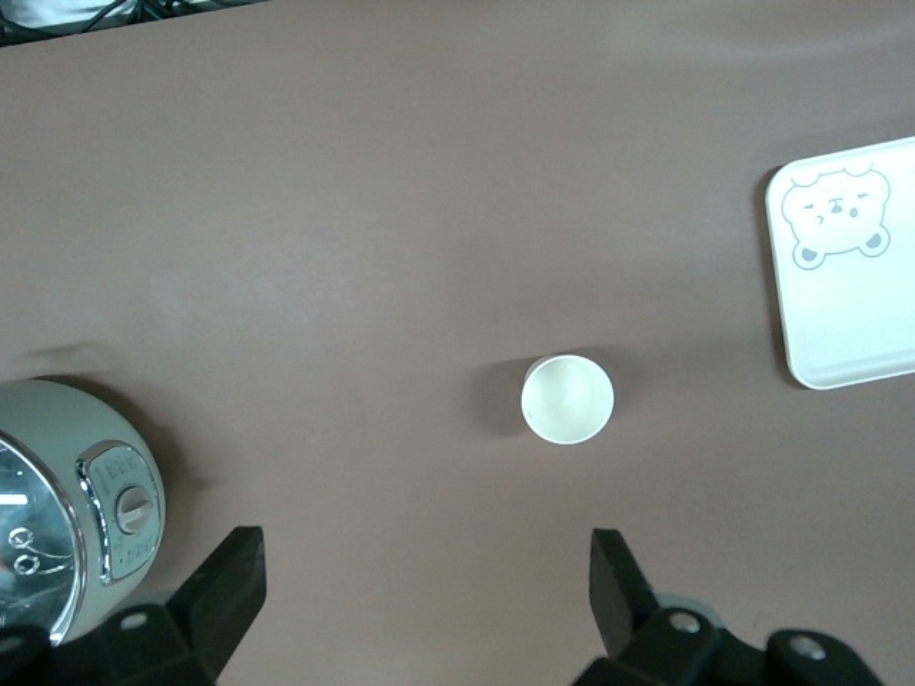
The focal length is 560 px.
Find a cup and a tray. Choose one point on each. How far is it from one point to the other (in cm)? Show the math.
Cup: at (566, 393), depth ≈ 50.1 cm
Tray: at (839, 207), depth ≈ 52.4 cm
Offset in the image plane ≈ 31.9 cm
Depth offset = 52.4 − 50.1 = 2.3 cm
Straight-line distance = √(offset in the image plane² + depth offset²) = √(31.9² + 2.3²) = 32.0 cm
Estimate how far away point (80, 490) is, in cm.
44.3
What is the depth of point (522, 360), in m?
0.549
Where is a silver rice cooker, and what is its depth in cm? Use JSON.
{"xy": [80, 482], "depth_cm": 44.6}
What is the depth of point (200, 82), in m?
0.523
